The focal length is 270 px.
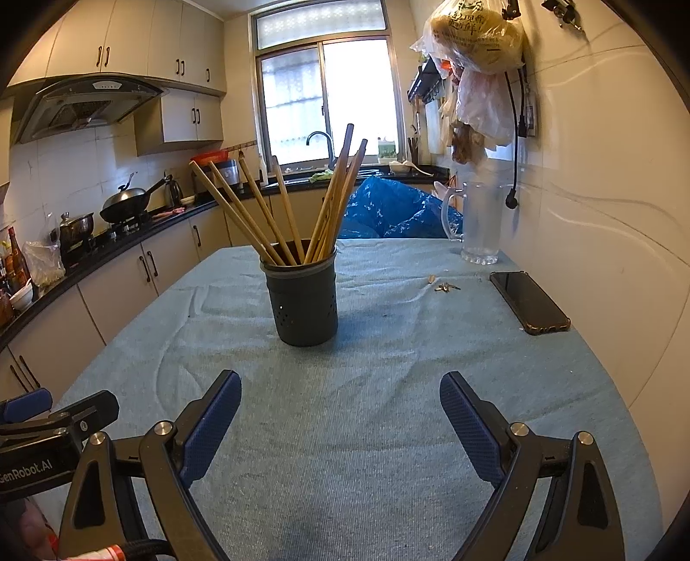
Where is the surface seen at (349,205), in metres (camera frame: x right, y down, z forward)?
(0.029, -0.293, 0.804)

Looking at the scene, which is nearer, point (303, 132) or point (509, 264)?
point (509, 264)

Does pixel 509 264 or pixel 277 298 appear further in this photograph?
pixel 509 264

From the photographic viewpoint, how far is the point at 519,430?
64 mm

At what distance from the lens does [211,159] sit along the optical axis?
1658 millimetres

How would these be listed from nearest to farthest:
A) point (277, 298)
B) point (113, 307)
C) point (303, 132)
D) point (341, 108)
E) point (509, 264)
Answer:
point (277, 298) < point (509, 264) < point (113, 307) < point (341, 108) < point (303, 132)

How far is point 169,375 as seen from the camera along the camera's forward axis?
25.5 cm

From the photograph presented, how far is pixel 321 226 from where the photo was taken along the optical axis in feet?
0.939

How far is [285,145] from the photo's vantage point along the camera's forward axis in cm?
193.9

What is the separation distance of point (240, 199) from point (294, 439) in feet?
5.460

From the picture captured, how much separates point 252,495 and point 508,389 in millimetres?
238

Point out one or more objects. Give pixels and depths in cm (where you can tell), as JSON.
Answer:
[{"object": "dark holder", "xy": [302, 302], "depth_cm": 26.5}, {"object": "worktop", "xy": [388, 432], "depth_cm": 19.0}, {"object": "chopsticks", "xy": [290, 211]}, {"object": "phone", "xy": [531, 304], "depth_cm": 30.4}]

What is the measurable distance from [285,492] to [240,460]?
0.047m

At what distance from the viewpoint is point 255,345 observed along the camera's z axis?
300 mm

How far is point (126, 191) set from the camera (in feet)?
3.155

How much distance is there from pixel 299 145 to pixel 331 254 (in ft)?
6.874

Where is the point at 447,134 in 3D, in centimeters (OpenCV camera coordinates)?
(44.4, -67.8, 87.8)

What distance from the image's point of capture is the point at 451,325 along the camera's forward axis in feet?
0.997
